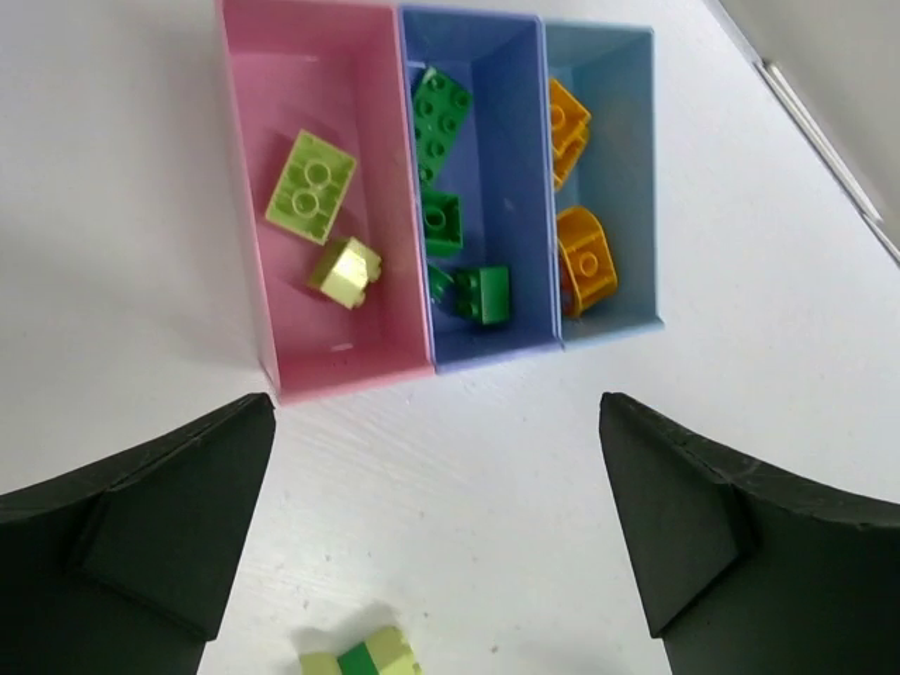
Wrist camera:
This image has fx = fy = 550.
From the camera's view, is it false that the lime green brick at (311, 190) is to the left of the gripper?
No.
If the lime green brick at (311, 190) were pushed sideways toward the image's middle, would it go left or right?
Right.
